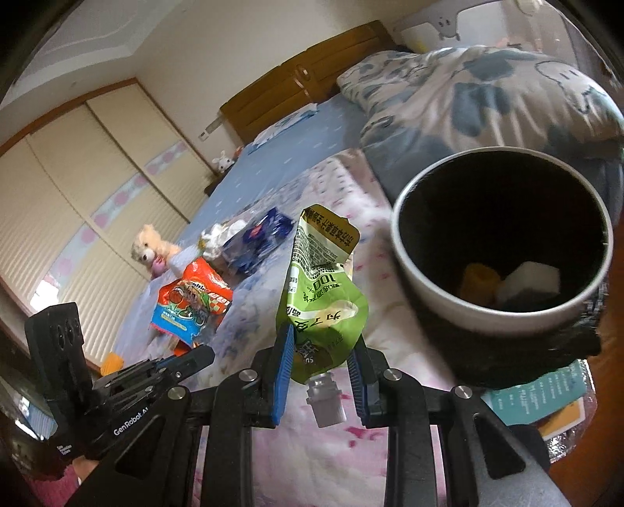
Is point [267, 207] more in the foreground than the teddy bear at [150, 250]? yes
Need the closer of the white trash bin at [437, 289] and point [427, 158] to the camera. the white trash bin at [437, 289]
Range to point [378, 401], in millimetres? 69 mm
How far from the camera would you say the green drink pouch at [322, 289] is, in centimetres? 13.2 cm
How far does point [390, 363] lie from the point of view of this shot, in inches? 5.4 in
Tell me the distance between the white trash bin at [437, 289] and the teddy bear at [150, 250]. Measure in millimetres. 792 mm
